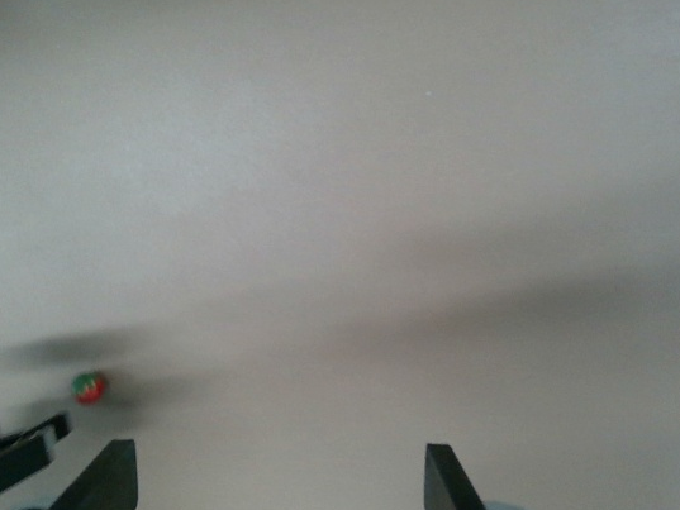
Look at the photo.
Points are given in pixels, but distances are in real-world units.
The point at x=210, y=46 lies at a distance from the point at x=495, y=475 of about 49.5 cm.
The point at x=669, y=263 lies at a distance from the point at x=137, y=280 of about 49.7 cm.
Along the camera's viewing axis, the point at x=210, y=46 is 44.0 cm out.
The point at x=358, y=489 sits 50.5 cm from the camera.
